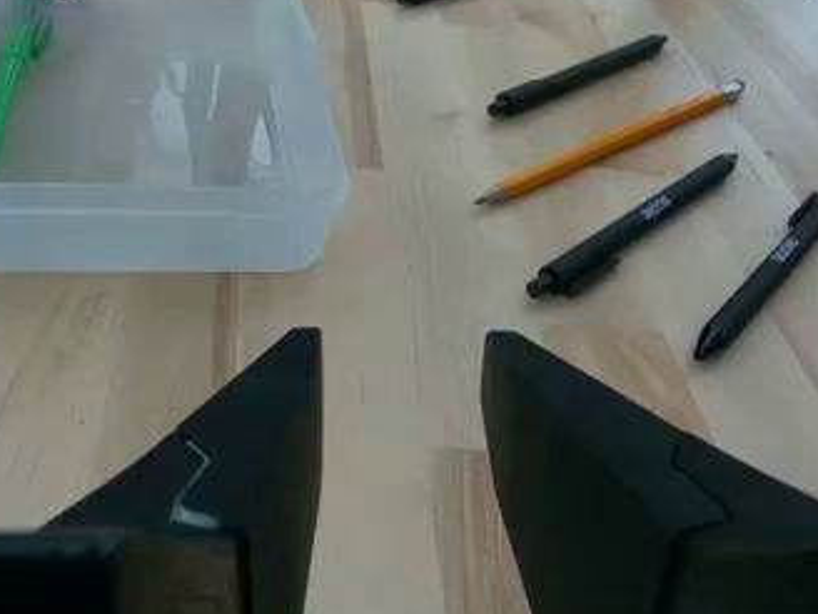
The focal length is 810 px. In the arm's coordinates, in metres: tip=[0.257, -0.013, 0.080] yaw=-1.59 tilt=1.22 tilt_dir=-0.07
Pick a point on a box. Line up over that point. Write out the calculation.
Box: at (200, 163)
Spot straight below the gripper: below the picture
Error right in the picture ~ -0.049 m
Error up in the picture ~ 0.187 m
Picture right, in the arm's axes = (cos(yaw), sin(yaw)) = (cos(-1.59), sin(-1.59)) = (-0.019, -1.000)
Picture up, in the arm's axes = (-sin(yaw), cos(yaw)) = (1.000, -0.019)
Move = error right * picture right + error up * picture up = -0.049 * (-0.019, -1.000) + 0.187 * (1.000, -0.019) = (0.188, 0.045) m
Target = tip + move = (0.257, -0.013) + (0.188, 0.045) = (0.445, 0.032) m
Length of the move = sqrt(0.188**2 + 0.045**2) = 0.193 m
Lined up before the move (within 0.02 m)? 0.193 >= 0.02, so no
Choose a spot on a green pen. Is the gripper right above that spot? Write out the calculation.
Green pen: at (6, 91)
Spot straight below the gripper: below the picture
Error right in the picture ~ -0.129 m
Error up in the picture ~ 0.208 m
Picture right, in the arm's axes = (cos(yaw), sin(yaw)) = (cos(-1.59), sin(-1.59)) = (-0.019, -1.000)
Picture up, in the arm's axes = (-sin(yaw), cos(yaw)) = (1.000, -0.019)
Move = error right * picture right + error up * picture up = -0.129 * (-0.019, -1.000) + 0.208 * (1.000, -0.019) = (0.210, 0.125) m
Target = tip + move = (0.257, -0.013) + (0.210, 0.125) = (0.467, 0.112) m
Length of the move = sqrt(0.210**2 + 0.125**2) = 0.244 m
Lined up (within 0.02 m)? 0.244 >= 0.02, so no
